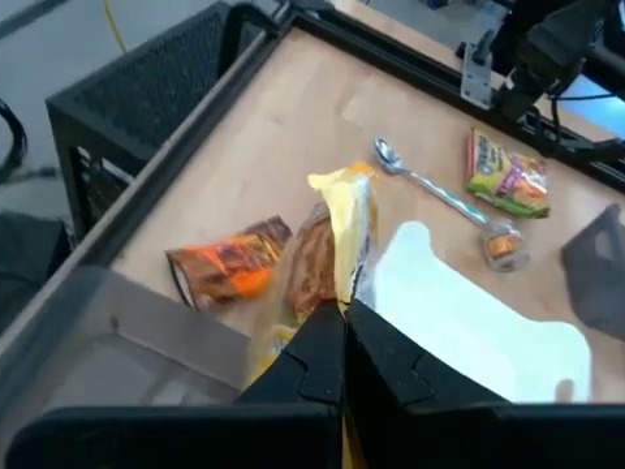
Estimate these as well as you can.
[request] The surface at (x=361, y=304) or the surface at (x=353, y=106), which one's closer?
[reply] The surface at (x=361, y=304)
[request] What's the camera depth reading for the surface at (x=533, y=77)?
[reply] 24.9 inches
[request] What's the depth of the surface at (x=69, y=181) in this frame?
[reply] 36.6 inches
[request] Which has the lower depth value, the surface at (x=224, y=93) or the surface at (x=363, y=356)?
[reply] The surface at (x=363, y=356)
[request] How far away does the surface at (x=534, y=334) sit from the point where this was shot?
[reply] 15.6 inches
